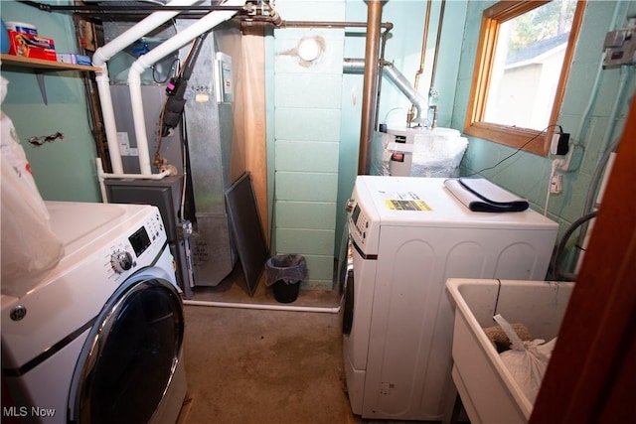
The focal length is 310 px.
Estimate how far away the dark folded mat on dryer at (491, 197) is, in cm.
128.9
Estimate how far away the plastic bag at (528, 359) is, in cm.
77.7
